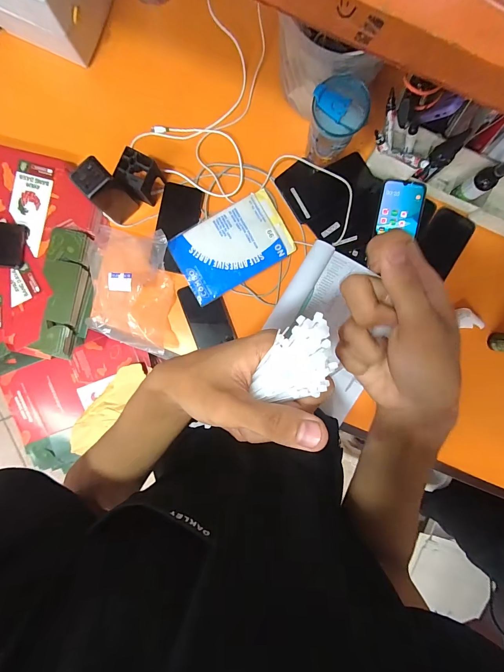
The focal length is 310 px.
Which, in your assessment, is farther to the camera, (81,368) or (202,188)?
(81,368)

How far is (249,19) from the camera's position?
0.54 metres

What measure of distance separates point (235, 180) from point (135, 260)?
25.5 centimetres

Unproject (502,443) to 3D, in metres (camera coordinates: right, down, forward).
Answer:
(0.572, 0.245, 0.701)

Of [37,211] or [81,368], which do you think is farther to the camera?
[81,368]

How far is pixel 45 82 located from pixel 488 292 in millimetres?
968

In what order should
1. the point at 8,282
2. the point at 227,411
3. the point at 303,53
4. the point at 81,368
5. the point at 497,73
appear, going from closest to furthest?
1. the point at 227,411
2. the point at 497,73
3. the point at 303,53
4. the point at 8,282
5. the point at 81,368

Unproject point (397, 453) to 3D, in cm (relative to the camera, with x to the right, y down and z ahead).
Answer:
(12.4, 10.0, 26.0)

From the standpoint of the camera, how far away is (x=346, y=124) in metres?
0.47

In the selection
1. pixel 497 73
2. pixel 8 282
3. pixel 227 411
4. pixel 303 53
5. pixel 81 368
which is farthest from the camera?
pixel 81 368

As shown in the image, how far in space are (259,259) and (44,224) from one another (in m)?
0.41

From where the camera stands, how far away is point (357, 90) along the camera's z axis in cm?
45.2

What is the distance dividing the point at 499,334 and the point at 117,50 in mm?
920

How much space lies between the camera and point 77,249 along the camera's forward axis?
0.57m

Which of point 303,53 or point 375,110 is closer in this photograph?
point 303,53

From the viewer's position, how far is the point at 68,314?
0.58 meters

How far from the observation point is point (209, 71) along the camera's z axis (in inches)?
25.77

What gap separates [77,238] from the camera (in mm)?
568

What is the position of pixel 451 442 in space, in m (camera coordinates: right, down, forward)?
(0.517, 0.275, 0.795)

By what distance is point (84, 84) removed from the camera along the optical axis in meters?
0.60

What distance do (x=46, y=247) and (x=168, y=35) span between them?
18.97 inches

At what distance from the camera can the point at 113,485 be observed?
1.048 feet

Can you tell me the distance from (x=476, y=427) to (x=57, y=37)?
1.15 m
